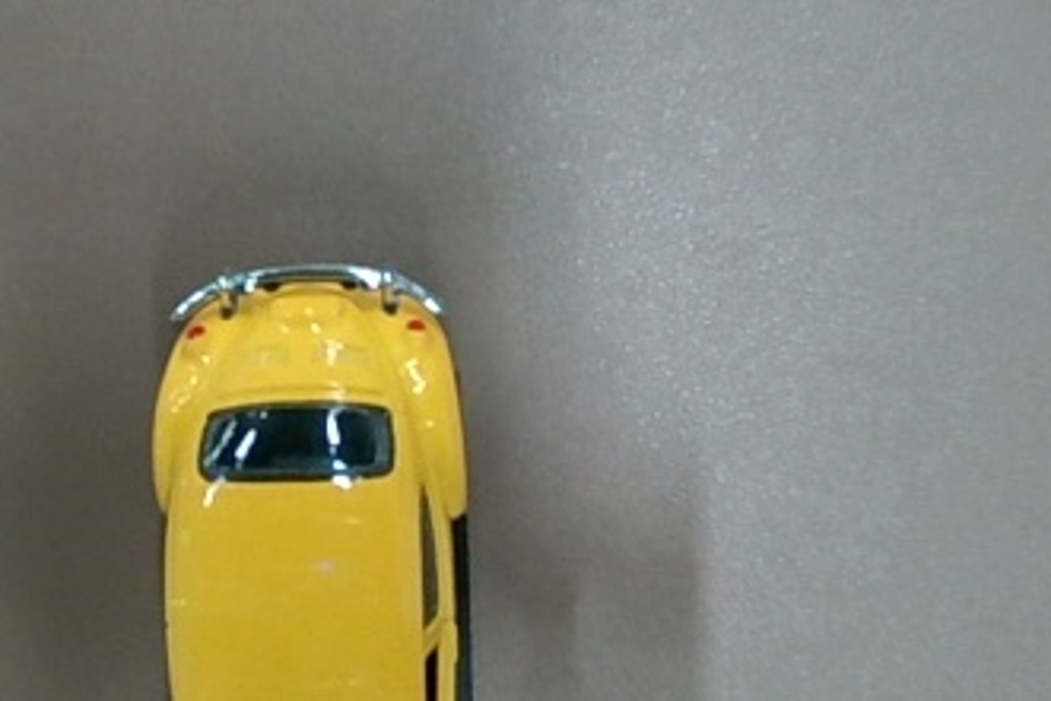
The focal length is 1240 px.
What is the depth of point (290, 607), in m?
0.165
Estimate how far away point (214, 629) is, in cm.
16.6
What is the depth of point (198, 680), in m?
0.167
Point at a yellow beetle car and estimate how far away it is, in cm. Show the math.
Position in the image: (306, 413)
Edge pixels: (168, 633), (467, 623)
Size in pixels = sqrt((467 - 168)^2 + (633 - 623)^2) = 299 px
Actual size ≈ 4.3 cm
Depth = focal length * actual size / size in pixels = 1240 * 4.3 / 299 = 17.8 cm
